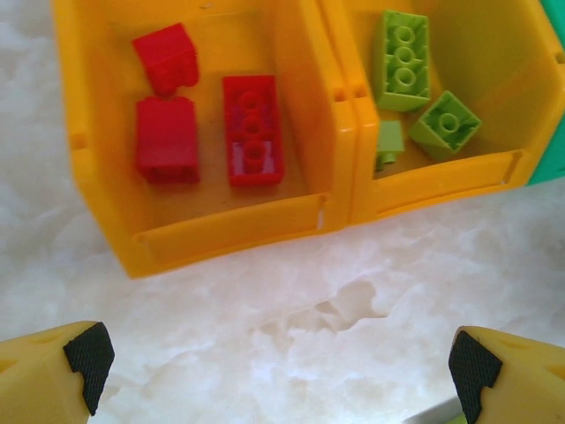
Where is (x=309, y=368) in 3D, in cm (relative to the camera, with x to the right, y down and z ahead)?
(2.0, 9.3, 20.9)

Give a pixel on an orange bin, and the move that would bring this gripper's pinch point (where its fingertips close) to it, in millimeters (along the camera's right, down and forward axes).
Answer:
[221,235], offset (-29, -24, 84)

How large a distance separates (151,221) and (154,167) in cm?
3.4

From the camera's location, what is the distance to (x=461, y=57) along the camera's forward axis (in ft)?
0.760

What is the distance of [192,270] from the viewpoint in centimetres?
21.1

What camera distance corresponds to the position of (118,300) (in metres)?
0.203

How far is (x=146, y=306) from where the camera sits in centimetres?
20.4

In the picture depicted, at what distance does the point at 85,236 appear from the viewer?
207mm

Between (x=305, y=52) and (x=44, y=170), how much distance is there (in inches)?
6.69

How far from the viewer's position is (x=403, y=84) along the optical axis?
0.226m

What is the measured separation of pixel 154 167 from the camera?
0.188m

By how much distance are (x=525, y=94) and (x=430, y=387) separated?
182 millimetres

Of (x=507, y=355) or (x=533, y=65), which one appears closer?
(x=507, y=355)

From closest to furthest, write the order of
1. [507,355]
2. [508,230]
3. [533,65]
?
1. [507,355]
2. [533,65]
3. [508,230]

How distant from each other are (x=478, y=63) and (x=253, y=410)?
255 millimetres

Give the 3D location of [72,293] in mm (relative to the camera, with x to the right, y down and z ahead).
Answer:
(-118, 46, 200)

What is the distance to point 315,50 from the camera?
6.33 inches

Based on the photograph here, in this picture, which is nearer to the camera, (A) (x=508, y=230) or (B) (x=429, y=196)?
(B) (x=429, y=196)
